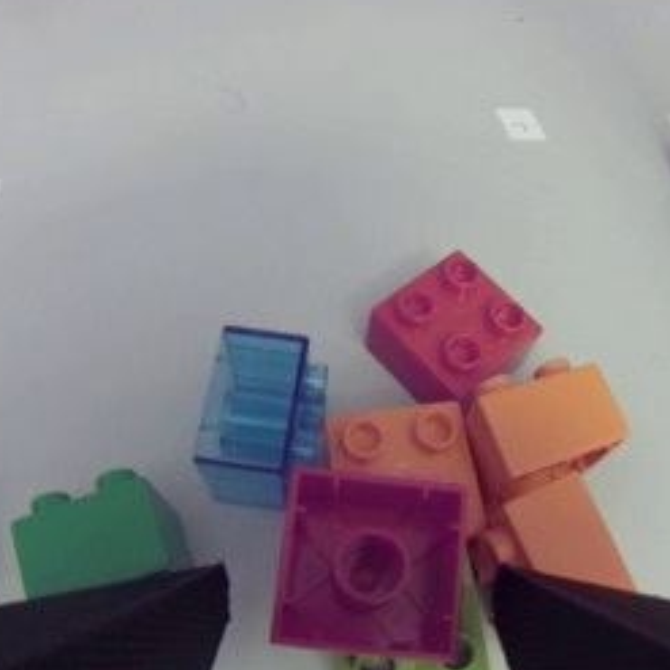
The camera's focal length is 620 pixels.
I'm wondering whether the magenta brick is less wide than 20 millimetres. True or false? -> False.
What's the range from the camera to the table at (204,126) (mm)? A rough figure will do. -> 195 millimetres or so.
